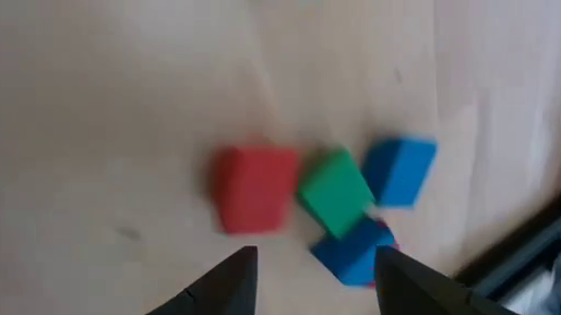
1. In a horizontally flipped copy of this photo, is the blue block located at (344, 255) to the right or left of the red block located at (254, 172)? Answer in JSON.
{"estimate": "left"}
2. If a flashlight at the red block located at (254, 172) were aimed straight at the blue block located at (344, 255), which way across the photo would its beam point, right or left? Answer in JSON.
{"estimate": "right"}
